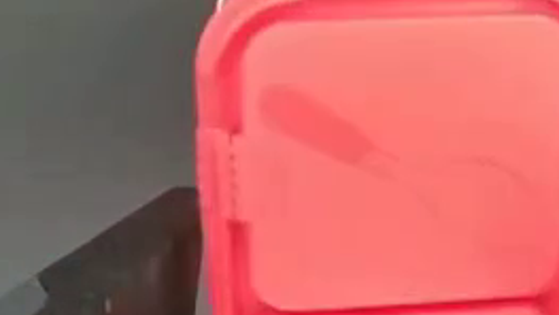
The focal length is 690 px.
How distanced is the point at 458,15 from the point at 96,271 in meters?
0.047

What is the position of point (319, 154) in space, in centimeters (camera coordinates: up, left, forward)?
(0.0, -0.5, 7.6)

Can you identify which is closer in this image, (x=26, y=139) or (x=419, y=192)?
(x=419, y=192)

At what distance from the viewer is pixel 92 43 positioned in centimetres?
15.3

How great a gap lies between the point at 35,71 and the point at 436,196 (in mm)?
107

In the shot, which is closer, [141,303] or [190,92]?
[141,303]

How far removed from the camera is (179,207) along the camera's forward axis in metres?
0.095

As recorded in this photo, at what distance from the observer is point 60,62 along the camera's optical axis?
0.154 metres

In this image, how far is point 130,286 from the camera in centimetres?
7.4

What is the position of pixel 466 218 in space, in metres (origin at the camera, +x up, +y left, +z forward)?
(-0.007, -0.021, 0.079)

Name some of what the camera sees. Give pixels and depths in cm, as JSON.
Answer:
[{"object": "pink pack", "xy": [394, 199], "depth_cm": 7.7}]

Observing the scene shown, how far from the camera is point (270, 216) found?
0.079 meters

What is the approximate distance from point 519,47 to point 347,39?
19 mm

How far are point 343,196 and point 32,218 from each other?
0.108m

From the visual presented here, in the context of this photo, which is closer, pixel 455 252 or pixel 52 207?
pixel 455 252

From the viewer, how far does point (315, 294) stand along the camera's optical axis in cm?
8.1

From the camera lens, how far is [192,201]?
98 millimetres

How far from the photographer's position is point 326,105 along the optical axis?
2.96 inches
